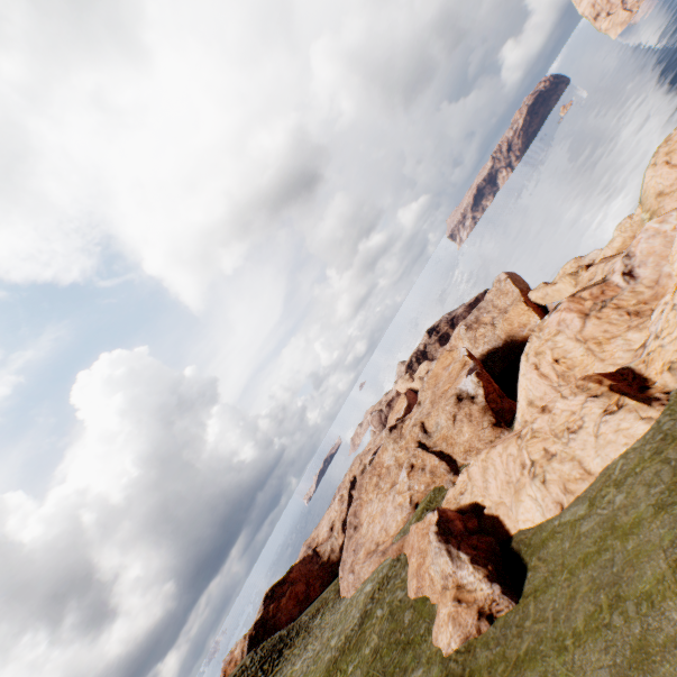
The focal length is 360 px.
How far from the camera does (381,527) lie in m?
45.0

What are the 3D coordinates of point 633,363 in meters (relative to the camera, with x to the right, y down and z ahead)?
(15.85, 1.35, 19.44)

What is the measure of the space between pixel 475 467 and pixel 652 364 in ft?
47.1

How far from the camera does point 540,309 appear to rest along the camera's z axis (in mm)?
59913

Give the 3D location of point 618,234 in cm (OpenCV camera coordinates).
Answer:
(3702, -1375, 4810)

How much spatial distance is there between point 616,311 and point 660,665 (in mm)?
21532

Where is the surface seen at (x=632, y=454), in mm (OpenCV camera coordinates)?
(12832, 5054, 15768)

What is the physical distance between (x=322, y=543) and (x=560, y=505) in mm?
70280

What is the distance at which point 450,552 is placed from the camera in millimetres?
21209

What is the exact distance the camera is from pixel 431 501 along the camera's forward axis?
37.1 m

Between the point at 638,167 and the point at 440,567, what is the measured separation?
73.6 meters

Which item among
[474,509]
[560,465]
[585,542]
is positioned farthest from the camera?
[474,509]

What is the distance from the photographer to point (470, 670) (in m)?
15.0

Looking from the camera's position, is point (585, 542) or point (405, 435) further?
point (405, 435)

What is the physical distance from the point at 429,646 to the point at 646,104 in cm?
10221

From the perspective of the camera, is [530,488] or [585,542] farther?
[530,488]

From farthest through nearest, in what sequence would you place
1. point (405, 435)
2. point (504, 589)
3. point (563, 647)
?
point (405, 435) > point (504, 589) > point (563, 647)

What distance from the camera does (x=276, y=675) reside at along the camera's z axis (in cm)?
3872

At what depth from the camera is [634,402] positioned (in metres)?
17.3

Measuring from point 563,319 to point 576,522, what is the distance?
15457 mm

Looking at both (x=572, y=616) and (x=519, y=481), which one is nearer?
(x=572, y=616)

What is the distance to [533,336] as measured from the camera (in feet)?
97.6

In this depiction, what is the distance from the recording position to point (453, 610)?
59.5 ft
